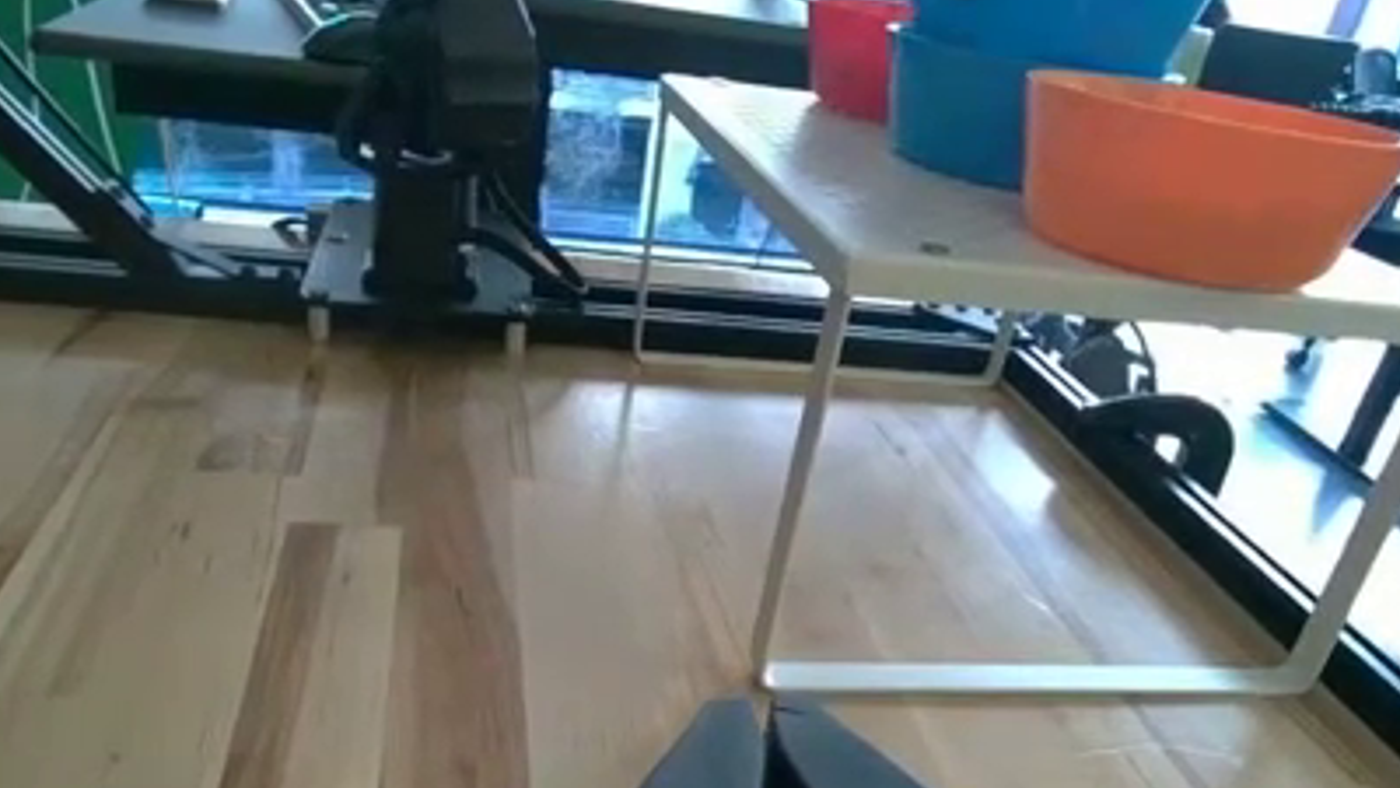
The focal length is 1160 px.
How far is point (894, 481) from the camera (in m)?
0.564
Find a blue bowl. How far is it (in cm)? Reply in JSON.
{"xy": [1079, 5], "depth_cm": 41.1}
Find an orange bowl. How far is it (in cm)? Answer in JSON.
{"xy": [1212, 190], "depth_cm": 33.4}
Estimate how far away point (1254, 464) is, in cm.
283.2
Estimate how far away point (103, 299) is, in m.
0.614
